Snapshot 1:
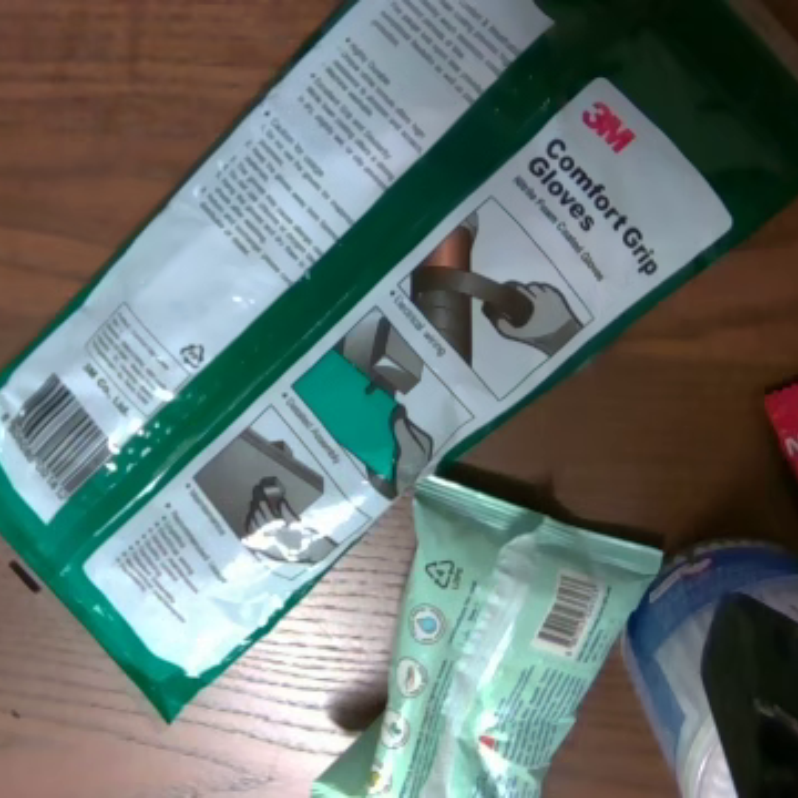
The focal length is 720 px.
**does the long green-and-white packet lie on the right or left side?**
right

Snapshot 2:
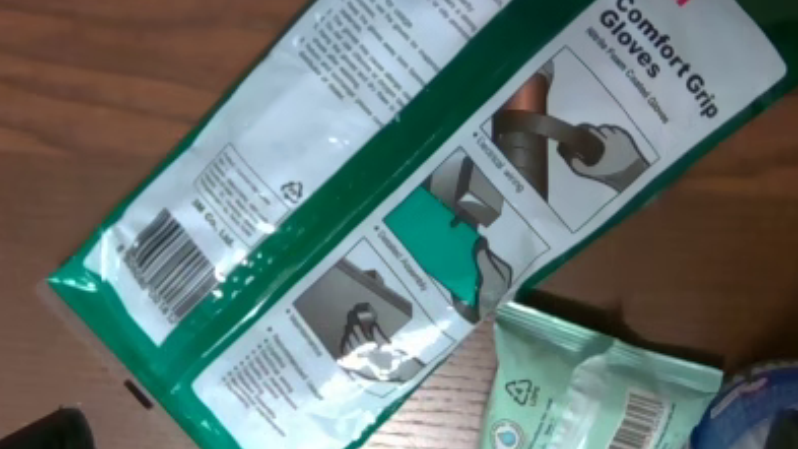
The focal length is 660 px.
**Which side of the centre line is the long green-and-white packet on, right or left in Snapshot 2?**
right

